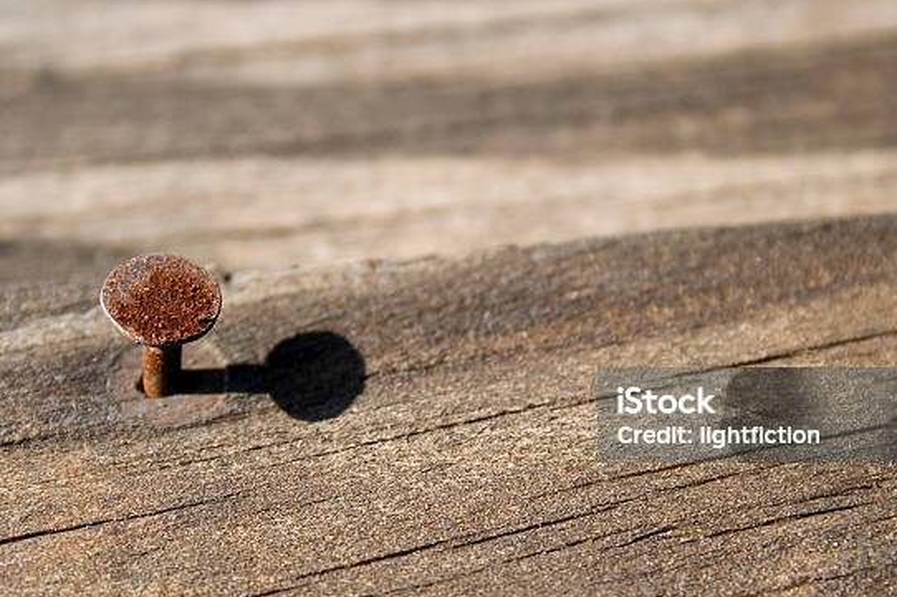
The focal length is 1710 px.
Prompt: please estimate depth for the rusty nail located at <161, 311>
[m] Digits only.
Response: 0.133

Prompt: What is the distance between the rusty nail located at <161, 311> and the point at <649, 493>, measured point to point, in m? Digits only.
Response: 0.041

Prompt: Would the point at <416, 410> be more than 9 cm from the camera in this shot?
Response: yes

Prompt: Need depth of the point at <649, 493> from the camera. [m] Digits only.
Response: 0.133

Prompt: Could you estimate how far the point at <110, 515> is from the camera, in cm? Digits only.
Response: 13.2

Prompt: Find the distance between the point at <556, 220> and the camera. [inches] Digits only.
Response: 7.2

